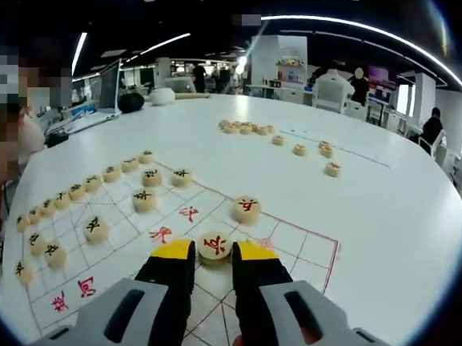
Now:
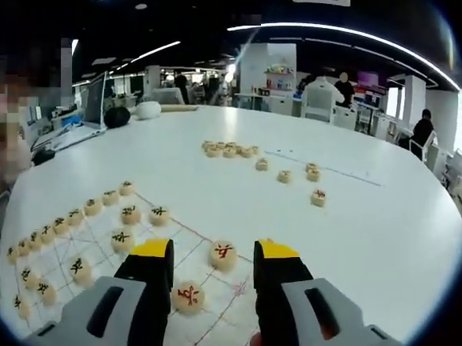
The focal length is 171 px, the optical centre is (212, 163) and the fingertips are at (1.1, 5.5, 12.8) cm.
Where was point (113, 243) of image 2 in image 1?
[133, 202]
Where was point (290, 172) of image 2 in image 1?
[304, 147]
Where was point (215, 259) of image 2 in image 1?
[240, 212]
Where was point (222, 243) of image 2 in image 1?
[247, 198]
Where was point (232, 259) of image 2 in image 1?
[256, 213]
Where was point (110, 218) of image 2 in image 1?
[129, 183]
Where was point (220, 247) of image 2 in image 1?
[244, 201]
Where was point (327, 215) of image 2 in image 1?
[340, 185]
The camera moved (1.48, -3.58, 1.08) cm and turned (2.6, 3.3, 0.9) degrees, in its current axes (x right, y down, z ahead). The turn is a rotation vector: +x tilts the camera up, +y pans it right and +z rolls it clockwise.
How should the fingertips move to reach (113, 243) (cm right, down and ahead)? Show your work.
In image 1: (133, 202)
Lens distortion: too large to triangulate
Depth ≈ 14.5 cm
Right of the camera ≈ -10.6 cm
Down from the camera ≈ 8.5 cm
From the fingertips = (right, down, depth) - fingertips = (-10.6, 8.5, 14.5) - (1.1, 5.5, 12.8) = (-11.7, 3.0, 1.7) cm
Between the fingers? no
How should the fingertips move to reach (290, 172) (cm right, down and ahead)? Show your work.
In image 1: (304, 147)
Lens distortion: too large to triangulate
Depth ≈ 27.3 cm
Right of the camera ≈ 13.5 cm
Down from the camera ≈ 1.4 cm
From the fingertips = (right, down, depth) - fingertips = (13.5, 1.4, 27.3) - (1.1, 5.5, 12.8) = (12.4, -4.1, 14.5) cm
Between the fingers? no
